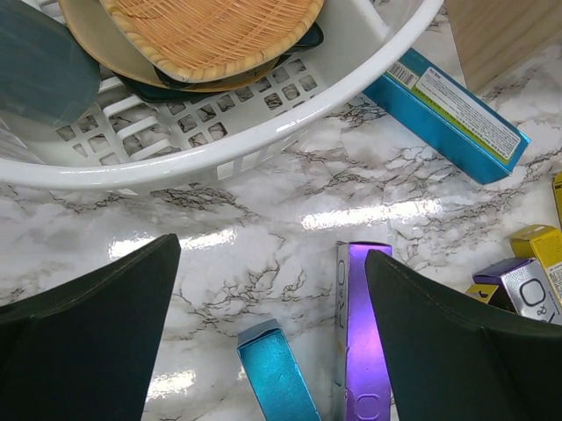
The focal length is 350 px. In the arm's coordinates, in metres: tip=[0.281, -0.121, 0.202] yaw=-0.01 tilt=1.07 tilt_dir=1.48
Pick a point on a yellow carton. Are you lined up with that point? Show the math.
Yellow carton: pixel (539, 241)
Where the gripper would land, going straight down: (248, 271)
Offset right in the image ≈ 0.290 m
Offset up in the image ≈ 0.028 m
Image right, in the arm's axes = (cos(yaw), sin(yaw)) = (cos(-0.01), sin(-0.01)) = (1.000, -0.010)
Image up, in the arm's axes = (-sin(yaw), cos(yaw)) = (0.010, 1.000)
Move = offset right · image right + offset up · image up = 0.290 · (1.000, -0.010) + 0.028 · (0.010, 1.000) = (0.290, 0.025) m
New position = tip + move = (0.281, -0.121) + (0.290, 0.025) = (0.571, -0.096) m
Length of the move = √(0.290² + 0.025²) = 0.291 m
Lined up (within 0.02 m)? 0.291 ≥ 0.02, so no
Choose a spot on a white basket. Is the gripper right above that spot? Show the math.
White basket: pixel (137, 148)
Where the gripper would land, going straight down: (248, 271)
Offset right in the image ≈ -0.109 m
Offset up in the image ≈ 0.116 m
Image right, in the arm's axes = (cos(yaw), sin(yaw)) = (cos(-0.01), sin(-0.01)) = (1.000, -0.010)
Image up, in the arm's axes = (-sin(yaw), cos(yaw)) = (0.010, 1.000)
Move = offset right · image right + offset up · image up = -0.109 · (1.000, -0.010) + 0.116 · (0.010, 1.000) = (-0.108, 0.117) m
New position = tip + move = (0.281, -0.121) + (-0.108, 0.117) = (0.173, -0.004) m
Length of the move = √((-0.108)² + 0.117²) = 0.159 m
Lined up (within 0.02 m)? 0.159 ≥ 0.02, so no
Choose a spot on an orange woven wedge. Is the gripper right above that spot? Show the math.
Orange woven wedge: pixel (199, 41)
Where the gripper would land, going straight down: (248, 271)
Offset right in the image ≈ -0.046 m
Offset up in the image ≈ 0.174 m
Image right, in the arm's axes = (cos(yaw), sin(yaw)) = (cos(-0.01), sin(-0.01)) = (1.000, -0.010)
Image up, in the arm's axes = (-sin(yaw), cos(yaw)) = (0.010, 1.000)
Move = offset right · image right + offset up · image up = -0.046 · (1.000, -0.010) + 0.174 · (0.010, 1.000) = (-0.044, 0.174) m
New position = tip + move = (0.281, -0.121) + (-0.044, 0.174) = (0.237, 0.053) m
Length of the move = √((-0.044)² + 0.174²) = 0.179 m
Lined up (within 0.02 m)? 0.179 ≥ 0.02, so no
